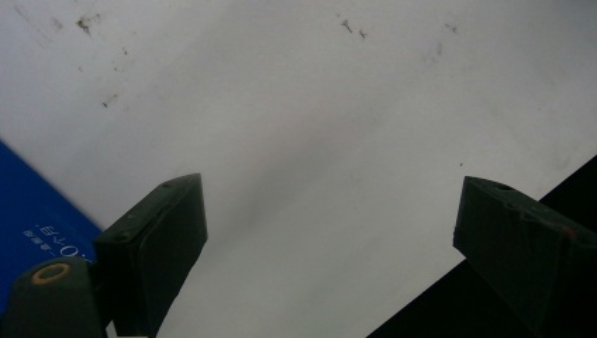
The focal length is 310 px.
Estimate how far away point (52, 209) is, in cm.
16.4
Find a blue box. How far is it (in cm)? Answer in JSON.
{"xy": [34, 217], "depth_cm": 15.2}
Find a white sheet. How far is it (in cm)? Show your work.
Location: (282, 106)
Edges: (35, 168), (577, 168)
Size in the image = 577 − 35 = 542 px
Real size ≈ 33.1 cm
Distance from the camera = focal length × real size / size in the image = 310 × 33.1 / 542 = 18.9 cm
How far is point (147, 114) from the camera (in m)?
0.173
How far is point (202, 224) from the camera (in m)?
0.100
